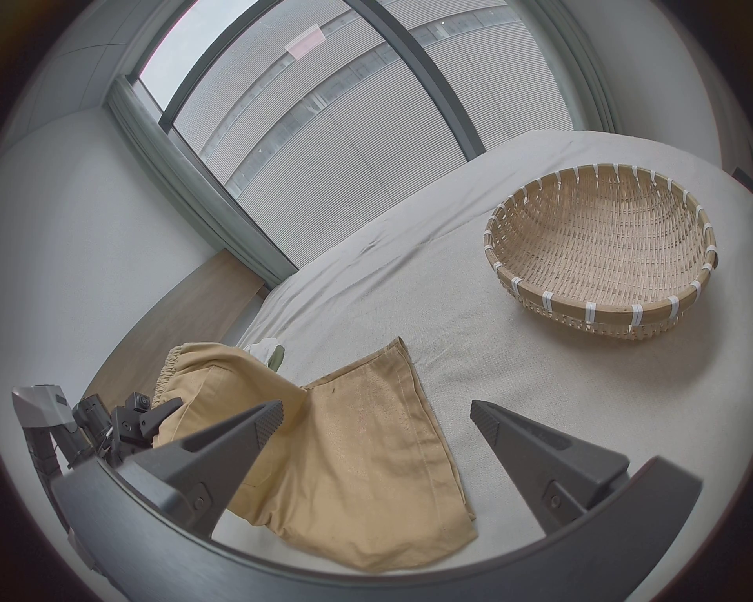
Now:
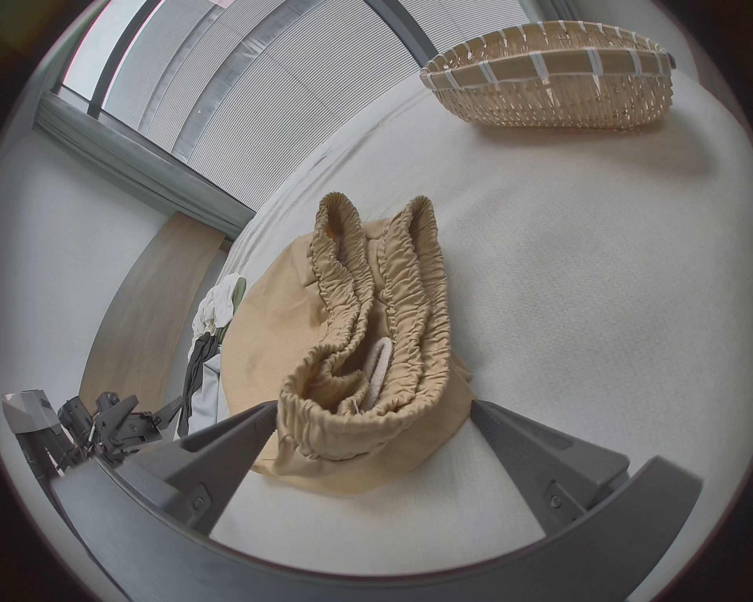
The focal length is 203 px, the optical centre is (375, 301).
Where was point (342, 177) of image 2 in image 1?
[392, 292]
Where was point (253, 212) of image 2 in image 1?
[295, 268]
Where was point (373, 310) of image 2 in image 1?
moved
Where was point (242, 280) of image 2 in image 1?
[281, 349]
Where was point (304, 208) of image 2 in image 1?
[353, 307]
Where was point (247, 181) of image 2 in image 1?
[294, 239]
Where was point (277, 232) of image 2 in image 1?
[322, 315]
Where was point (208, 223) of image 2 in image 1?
[251, 268]
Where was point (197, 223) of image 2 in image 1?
[240, 265]
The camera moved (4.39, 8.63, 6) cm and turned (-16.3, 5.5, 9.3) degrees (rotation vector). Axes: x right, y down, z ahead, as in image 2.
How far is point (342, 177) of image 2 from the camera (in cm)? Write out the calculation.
Same point in image 1: (392, 292)
Lens distortion: too large to triangulate
Depth ~ 32.9 cm
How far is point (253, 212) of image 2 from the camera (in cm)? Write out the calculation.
Same point in image 1: (295, 268)
Lens distortion: too large to triangulate
Depth ~ 113.3 cm
